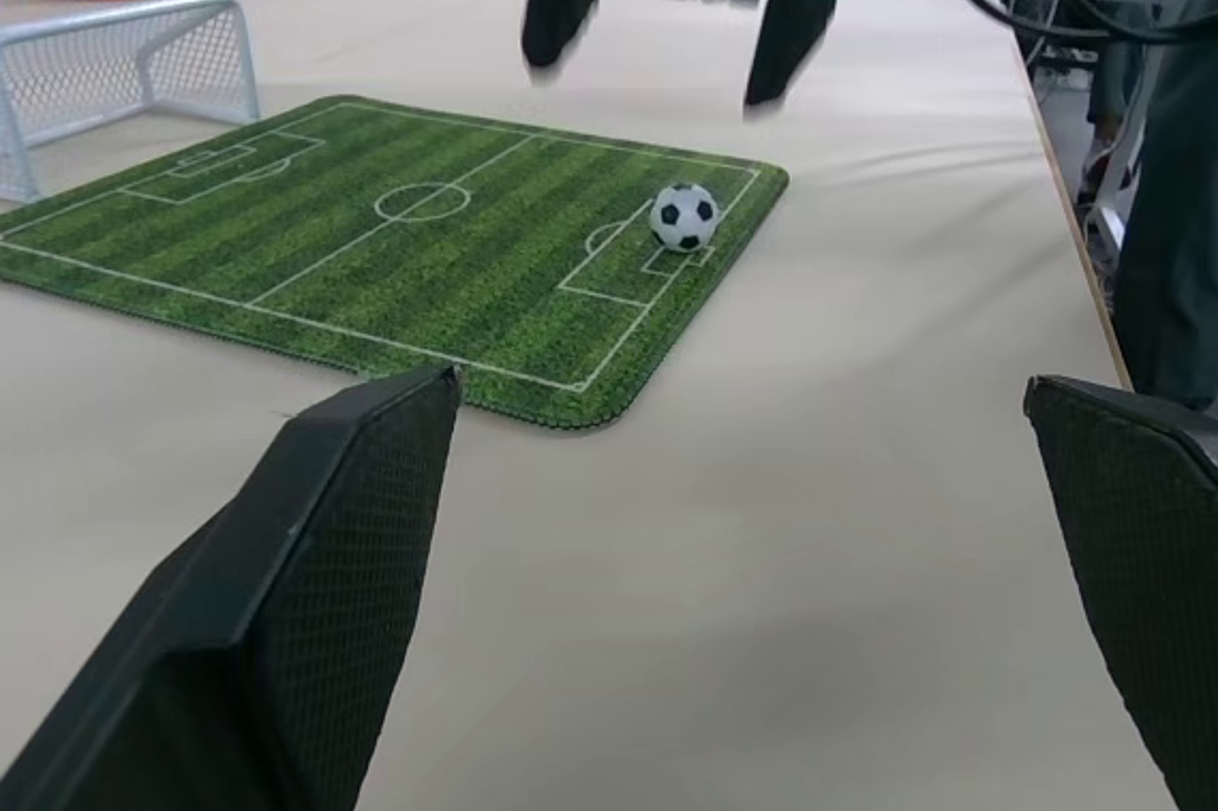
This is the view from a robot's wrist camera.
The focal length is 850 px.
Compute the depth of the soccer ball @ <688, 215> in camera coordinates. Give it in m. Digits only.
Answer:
0.282
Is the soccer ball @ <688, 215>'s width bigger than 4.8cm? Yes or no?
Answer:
No
